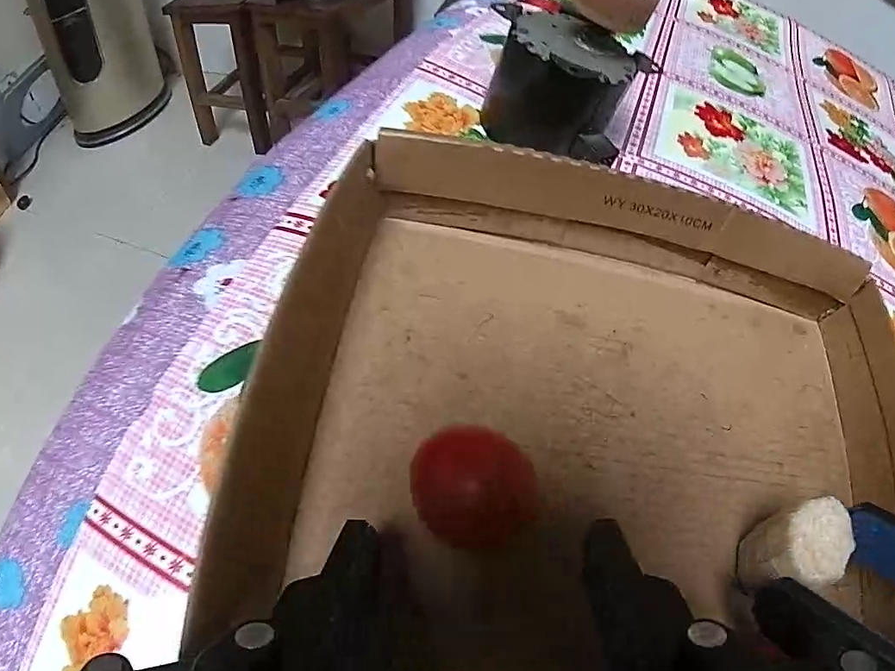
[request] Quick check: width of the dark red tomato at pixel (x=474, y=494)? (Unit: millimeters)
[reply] 30 millimeters
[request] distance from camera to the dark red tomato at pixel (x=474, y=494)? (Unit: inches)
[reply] 5 inches
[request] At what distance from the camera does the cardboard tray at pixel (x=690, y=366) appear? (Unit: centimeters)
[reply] 18 centimeters
